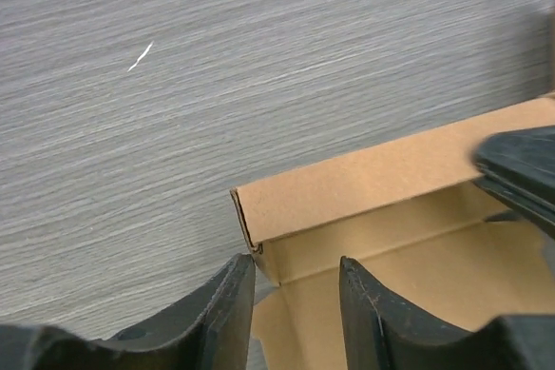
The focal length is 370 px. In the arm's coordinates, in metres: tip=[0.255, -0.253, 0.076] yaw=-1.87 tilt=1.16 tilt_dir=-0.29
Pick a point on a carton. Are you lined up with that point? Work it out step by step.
Carton: at (298, 230)
Going straight down, the gripper lands at: (298, 283)
Offset right in the picture ≈ 0.001 m
Offset up in the picture ≈ 0.009 m
Picture right, in the arm's axes = (cos(yaw), sin(yaw)) = (cos(-1.87), sin(-1.87)) = (-0.295, -0.956)
Picture up, in the arm's axes = (-sin(yaw), cos(yaw)) = (0.956, -0.295)
Move = offset right × picture right + offset up × picture up = 0.001 × (-0.295, -0.956) + 0.009 × (0.956, -0.295) = (0.008, -0.004) m
Goal = tip + move = (0.255, -0.253) + (0.008, -0.004) = (0.263, -0.257) m
Length of the move = √(0.008² + (-0.004)²) = 0.009 m
Lined up (within 0.02 m)? 0.009 < 0.02, so yes
